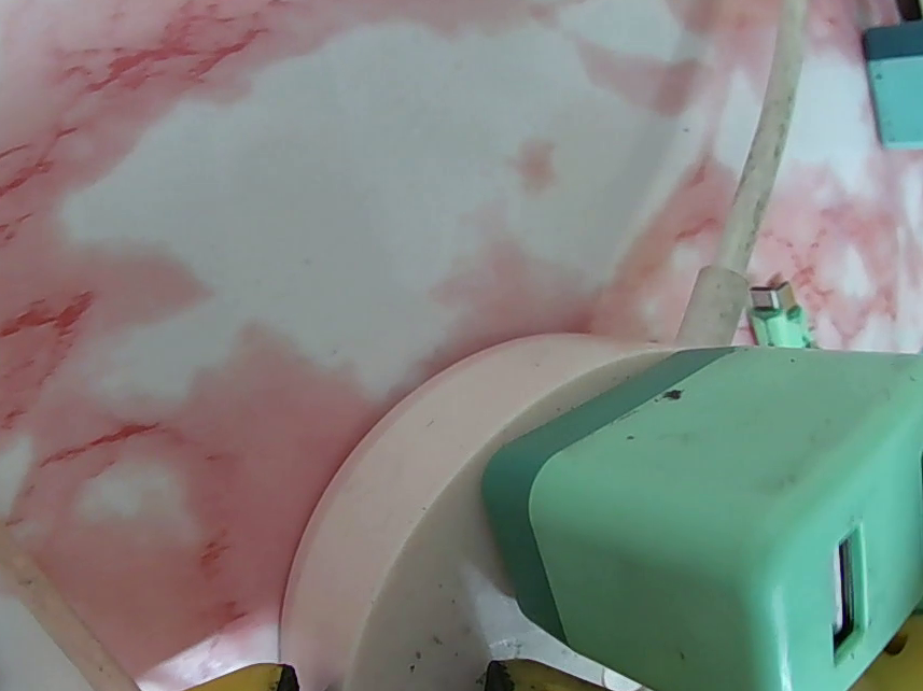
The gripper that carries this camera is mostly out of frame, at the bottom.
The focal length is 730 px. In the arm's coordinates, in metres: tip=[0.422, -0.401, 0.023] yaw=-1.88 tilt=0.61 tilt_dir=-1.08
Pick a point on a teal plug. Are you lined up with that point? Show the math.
Teal plug: pixel (714, 531)
Where the gripper would land if lowered vertically: (347, 668)
Error right in the picture ~ 0.011 m
Error up in the picture ~ 0.031 m
Picture right, in the arm's axes = (cos(yaw), sin(yaw)) = (cos(-1.88), sin(-1.88)) = (-0.304, -0.953)
Picture up, in the arm's axes = (-sin(yaw), cos(yaw)) = (0.953, -0.304)
Move = error right * picture right + error up * picture up = 0.011 * (-0.304, -0.953) + 0.031 * (0.953, -0.304) = (0.026, -0.020) m
Target = tip + move = (0.422, -0.401) + (0.026, -0.020) = (0.448, -0.421) m
Length of the move = sqrt(0.026**2 + (-0.020)**2) = 0.033 m
Lined up (within 0.02 m)? 0.033 >= 0.02, so no
